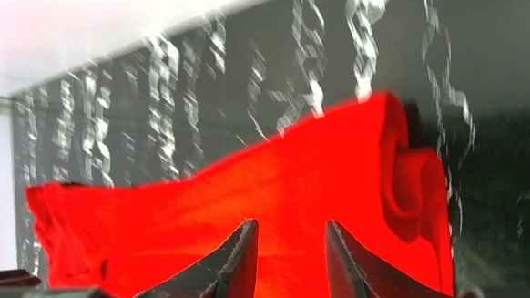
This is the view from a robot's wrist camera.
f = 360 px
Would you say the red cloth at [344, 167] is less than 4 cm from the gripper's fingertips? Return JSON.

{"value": false}

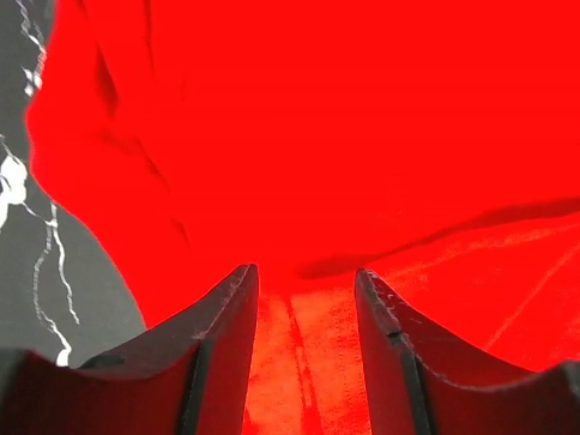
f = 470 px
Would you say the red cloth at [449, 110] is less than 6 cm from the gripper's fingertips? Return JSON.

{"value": false}

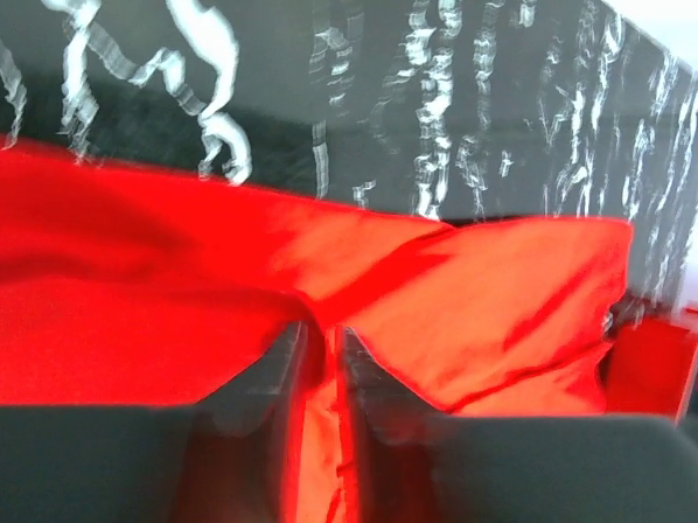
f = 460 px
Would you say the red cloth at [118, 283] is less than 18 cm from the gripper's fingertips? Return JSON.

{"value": true}

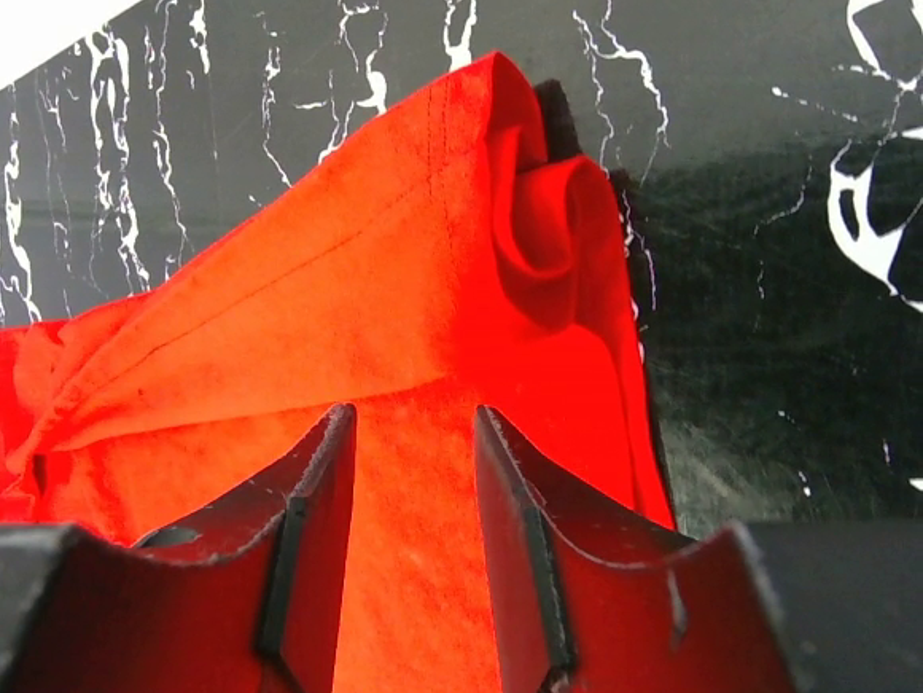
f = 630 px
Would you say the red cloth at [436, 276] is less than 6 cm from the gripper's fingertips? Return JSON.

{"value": true}

